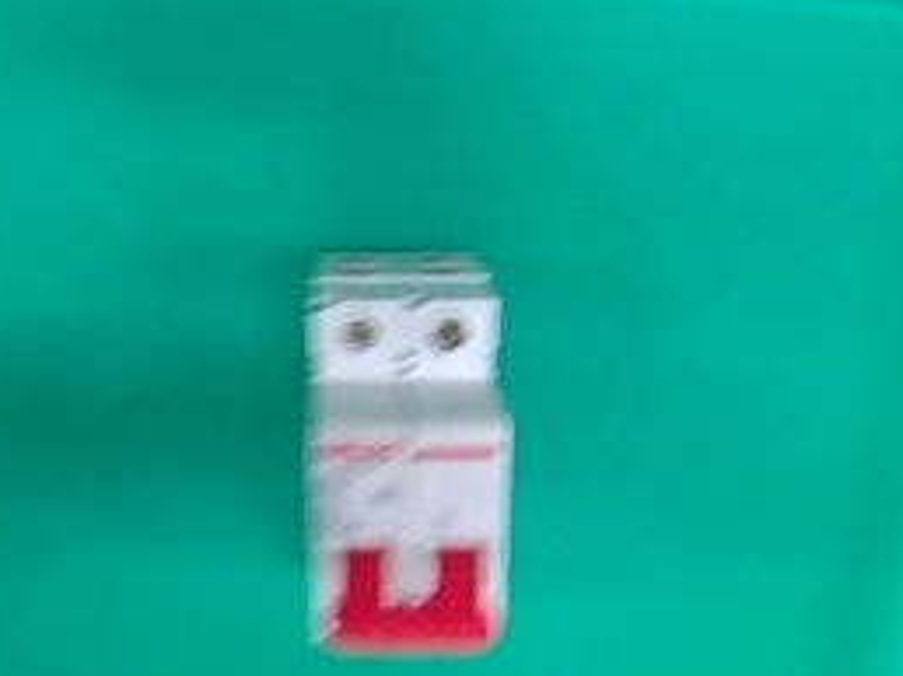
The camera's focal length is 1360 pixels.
What would you say the width of the circuit breaker is? Answer in meters. Reply in plain English.
Probably around 0.037 metres.
So how long's the circuit breaker? Answer in meters. Reply in plain English.
I'd put the circuit breaker at 0.082 metres.
From this vantage point, how far off is the circuit breaker? Answer in meters. Reply in plain English.
Approximately 0.267 metres.
